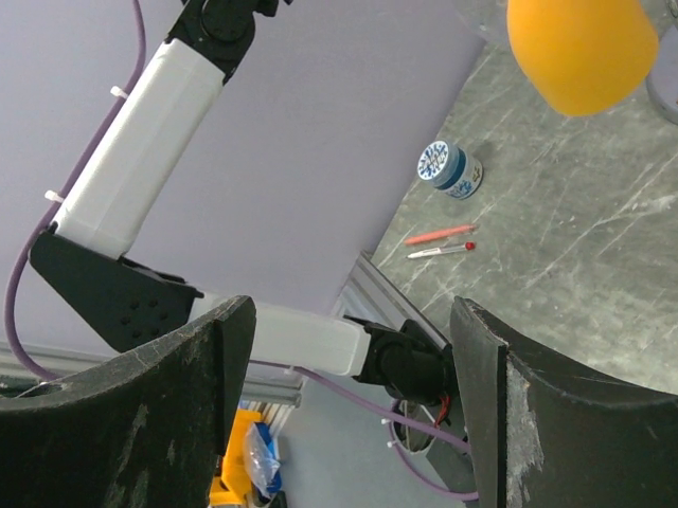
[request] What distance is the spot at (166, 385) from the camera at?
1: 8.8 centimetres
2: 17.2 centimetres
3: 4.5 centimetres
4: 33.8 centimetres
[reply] 1: 8.8 centimetres
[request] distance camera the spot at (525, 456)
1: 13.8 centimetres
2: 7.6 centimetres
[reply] 2: 7.6 centimetres
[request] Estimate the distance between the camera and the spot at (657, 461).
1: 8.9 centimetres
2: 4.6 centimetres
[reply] 2: 4.6 centimetres
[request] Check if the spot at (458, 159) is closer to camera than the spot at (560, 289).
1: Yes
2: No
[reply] 2: No
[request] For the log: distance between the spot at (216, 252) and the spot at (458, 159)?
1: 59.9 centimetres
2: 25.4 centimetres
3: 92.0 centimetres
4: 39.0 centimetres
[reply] 4: 39.0 centimetres
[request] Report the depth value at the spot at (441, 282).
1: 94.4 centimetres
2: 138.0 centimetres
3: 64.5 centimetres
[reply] 3: 64.5 centimetres
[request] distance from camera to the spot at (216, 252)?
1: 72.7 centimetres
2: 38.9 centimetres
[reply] 1: 72.7 centimetres
